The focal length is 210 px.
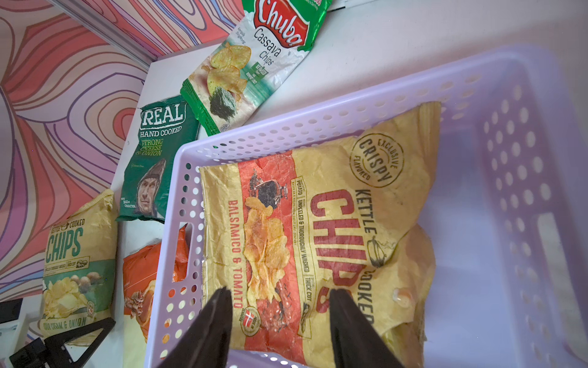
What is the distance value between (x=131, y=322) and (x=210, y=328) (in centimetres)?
43.5

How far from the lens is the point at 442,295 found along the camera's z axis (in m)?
0.180

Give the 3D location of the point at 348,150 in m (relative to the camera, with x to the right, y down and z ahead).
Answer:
(0.061, -0.029, 0.195)

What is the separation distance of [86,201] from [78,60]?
0.329m

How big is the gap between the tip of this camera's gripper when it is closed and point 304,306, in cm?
14.4

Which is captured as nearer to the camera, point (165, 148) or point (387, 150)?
point (387, 150)

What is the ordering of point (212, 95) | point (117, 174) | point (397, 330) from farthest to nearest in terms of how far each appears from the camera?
point (117, 174)
point (212, 95)
point (397, 330)

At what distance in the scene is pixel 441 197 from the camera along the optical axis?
0.195 meters

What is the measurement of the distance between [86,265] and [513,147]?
2.071 ft

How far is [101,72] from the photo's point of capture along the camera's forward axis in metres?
0.537

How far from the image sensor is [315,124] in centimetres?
20.8

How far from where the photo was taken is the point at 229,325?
92 millimetres

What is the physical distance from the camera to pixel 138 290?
1.178 feet

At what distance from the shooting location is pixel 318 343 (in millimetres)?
192

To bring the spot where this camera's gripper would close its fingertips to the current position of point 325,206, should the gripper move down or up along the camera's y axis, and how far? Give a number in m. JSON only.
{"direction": "up", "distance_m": 0.029}

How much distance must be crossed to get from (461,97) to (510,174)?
65 mm

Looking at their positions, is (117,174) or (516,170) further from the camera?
(117,174)

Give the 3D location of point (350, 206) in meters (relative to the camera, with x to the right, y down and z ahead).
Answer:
(0.058, 0.019, 0.184)

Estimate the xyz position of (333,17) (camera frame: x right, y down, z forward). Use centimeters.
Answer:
(7.3, -23.1, 30.6)

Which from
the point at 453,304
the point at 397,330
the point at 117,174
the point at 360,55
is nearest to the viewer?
the point at 397,330

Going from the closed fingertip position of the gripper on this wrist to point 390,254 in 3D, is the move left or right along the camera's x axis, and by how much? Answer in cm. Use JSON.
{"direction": "right", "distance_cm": 8.0}

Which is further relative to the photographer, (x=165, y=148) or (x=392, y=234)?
(x=165, y=148)

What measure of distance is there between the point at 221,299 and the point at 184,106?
418 millimetres

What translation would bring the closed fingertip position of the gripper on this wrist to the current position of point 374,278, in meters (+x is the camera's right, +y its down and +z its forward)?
(0.066, 0.015, 0.059)

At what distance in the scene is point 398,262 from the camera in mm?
144

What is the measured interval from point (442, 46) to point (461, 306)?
0.244m

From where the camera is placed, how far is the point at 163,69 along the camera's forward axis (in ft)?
1.752
